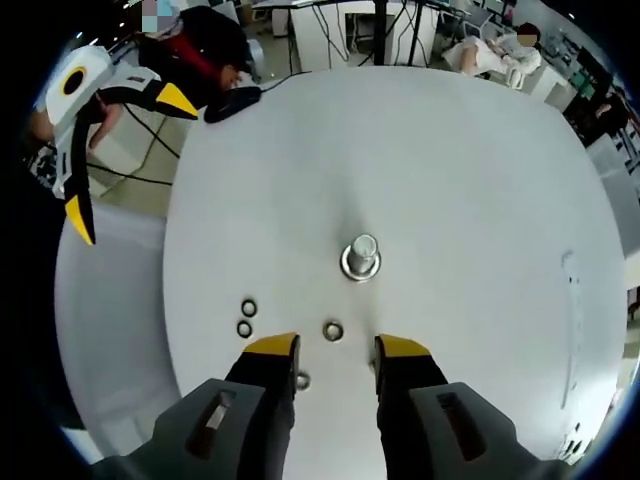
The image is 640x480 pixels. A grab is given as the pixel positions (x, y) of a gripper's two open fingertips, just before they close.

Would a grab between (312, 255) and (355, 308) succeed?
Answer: No

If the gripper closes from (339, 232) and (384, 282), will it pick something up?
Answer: Yes

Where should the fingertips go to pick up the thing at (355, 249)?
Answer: [[355, 294], [366, 223]]

